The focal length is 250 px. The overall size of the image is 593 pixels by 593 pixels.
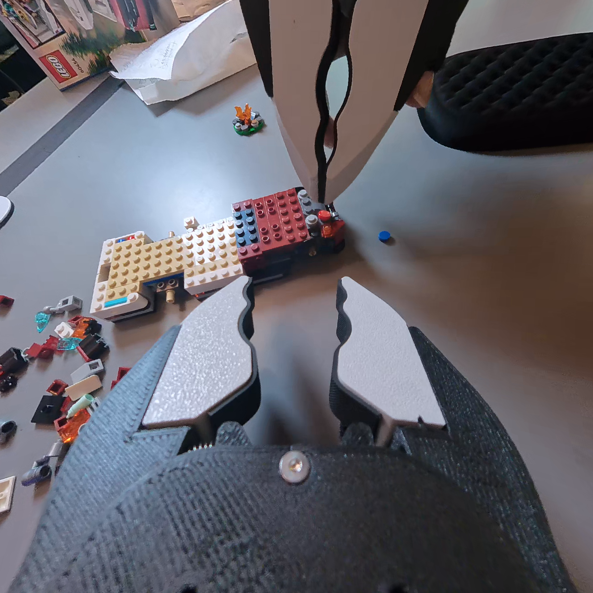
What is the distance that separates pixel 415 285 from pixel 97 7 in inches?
22.51

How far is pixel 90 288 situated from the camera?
20.1 cm

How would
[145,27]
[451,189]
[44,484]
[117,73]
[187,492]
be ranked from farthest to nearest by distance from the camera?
[145,27] > [117,73] > [451,189] > [44,484] > [187,492]

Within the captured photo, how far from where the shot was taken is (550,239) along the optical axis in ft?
0.531

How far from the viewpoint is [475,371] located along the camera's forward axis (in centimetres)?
13.5

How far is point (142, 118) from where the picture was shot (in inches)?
12.34

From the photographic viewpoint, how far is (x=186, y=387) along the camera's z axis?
0.227ft

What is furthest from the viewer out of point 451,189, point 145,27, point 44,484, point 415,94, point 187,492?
point 145,27

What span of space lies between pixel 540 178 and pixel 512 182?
1.9 cm

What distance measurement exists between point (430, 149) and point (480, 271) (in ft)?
0.405

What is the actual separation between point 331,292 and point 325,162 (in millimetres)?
79

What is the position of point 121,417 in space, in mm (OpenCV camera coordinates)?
(-43, 30, 62)

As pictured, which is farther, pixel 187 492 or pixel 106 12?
pixel 106 12

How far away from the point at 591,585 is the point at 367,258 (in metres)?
0.173

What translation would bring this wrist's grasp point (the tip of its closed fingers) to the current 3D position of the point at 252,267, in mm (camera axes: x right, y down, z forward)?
(-30, -11, 25)

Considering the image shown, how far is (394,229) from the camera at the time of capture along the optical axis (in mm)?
184

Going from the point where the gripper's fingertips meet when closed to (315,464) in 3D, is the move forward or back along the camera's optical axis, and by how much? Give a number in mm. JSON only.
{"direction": "back", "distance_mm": 94}

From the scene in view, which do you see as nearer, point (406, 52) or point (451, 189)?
point (406, 52)

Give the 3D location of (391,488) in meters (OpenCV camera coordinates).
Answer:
(0.018, 0.036, 0.047)

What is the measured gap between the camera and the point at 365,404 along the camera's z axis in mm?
66

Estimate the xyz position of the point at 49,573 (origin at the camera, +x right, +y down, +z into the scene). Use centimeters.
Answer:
(-4.0, 4.4, 4.0)

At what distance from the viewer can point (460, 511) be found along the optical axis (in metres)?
0.044

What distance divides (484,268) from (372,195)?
96 mm

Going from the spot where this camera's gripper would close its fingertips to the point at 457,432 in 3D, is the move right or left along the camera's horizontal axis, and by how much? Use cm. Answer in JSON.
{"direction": "right", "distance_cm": 3.9}

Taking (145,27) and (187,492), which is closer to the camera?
(187,492)

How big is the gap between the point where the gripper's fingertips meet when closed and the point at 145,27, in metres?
0.535

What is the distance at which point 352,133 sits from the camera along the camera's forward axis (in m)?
0.120
